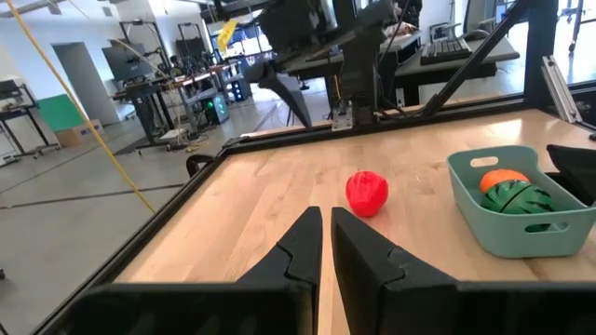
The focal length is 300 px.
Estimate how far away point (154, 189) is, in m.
3.24
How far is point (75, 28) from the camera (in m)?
4.98
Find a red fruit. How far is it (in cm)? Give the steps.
Position in the image: (367, 187)
Opposite edges: (366, 171), (366, 216)
Span in the image = 216 - 171 = 45 px
Actual span ~ 6.2 cm
Distance from the camera = focal length * actual span / span in the image = 300 * 6.2 / 45 = 41.3 cm
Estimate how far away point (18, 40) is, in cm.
487.9
